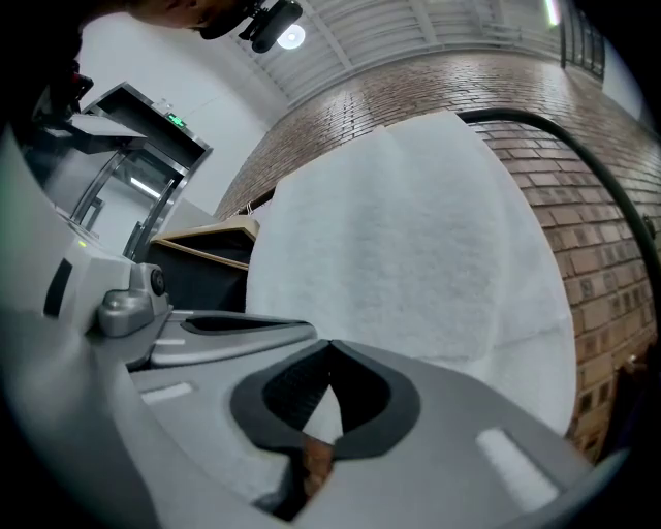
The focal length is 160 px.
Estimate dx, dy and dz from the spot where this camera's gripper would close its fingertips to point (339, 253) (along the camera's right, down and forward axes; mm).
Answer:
(15, -65, 64)

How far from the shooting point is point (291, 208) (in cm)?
25.8

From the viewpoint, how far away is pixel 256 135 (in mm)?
2298

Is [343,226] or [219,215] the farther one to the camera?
[219,215]

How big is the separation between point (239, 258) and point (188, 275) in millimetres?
136

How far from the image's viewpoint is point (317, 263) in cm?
18.0

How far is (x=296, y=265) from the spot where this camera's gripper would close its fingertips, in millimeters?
110

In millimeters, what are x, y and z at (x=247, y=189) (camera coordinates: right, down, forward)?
(-762, -675, 1224)

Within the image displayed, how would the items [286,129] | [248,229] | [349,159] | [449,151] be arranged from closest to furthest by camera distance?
[449,151], [349,159], [248,229], [286,129]

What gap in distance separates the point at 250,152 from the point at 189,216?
2.227 m

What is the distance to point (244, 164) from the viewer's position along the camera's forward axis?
6.585 ft

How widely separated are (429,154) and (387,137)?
86 millimetres

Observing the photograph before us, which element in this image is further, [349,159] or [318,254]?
[349,159]

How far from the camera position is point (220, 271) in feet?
1.133

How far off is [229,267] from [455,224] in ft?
1.481

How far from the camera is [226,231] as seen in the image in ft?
1.225

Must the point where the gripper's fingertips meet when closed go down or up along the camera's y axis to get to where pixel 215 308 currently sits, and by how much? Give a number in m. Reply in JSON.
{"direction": "down", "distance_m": 0.052}

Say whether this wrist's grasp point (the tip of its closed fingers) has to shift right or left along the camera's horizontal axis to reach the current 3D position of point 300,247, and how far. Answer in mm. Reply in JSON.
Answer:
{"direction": "left", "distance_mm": 36}

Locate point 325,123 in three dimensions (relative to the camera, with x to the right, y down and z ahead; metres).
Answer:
(-0.047, -1.102, 0.970)

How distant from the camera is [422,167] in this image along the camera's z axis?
15.2cm

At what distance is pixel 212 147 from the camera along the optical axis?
165.7cm

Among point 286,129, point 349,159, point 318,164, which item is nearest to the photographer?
point 349,159

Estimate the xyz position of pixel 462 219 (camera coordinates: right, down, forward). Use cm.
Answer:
(11.6, -4.0, 11.2)

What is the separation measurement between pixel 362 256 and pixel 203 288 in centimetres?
37.6

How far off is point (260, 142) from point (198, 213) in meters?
2.333

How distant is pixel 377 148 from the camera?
0.200 metres
